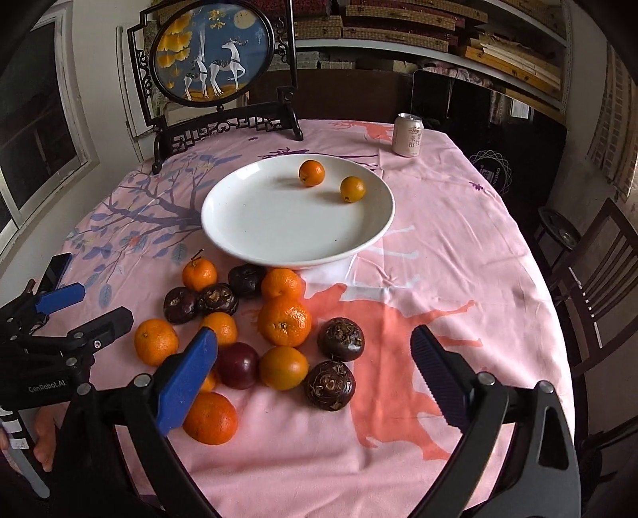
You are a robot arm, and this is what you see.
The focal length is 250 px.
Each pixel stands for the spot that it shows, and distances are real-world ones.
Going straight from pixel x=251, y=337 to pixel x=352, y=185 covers 0.232 m.
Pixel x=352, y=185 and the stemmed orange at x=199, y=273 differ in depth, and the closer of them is the stemmed orange at x=199, y=273.
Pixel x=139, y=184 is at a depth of 0.466 m.
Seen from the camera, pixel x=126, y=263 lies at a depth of 0.282 m.
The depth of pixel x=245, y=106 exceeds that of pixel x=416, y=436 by 0.369 m.
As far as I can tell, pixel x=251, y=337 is 0.216 m from the camera.
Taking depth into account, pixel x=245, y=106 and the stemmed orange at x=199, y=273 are 0.492 m apart.
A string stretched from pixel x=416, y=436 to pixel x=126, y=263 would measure 0.405 m.
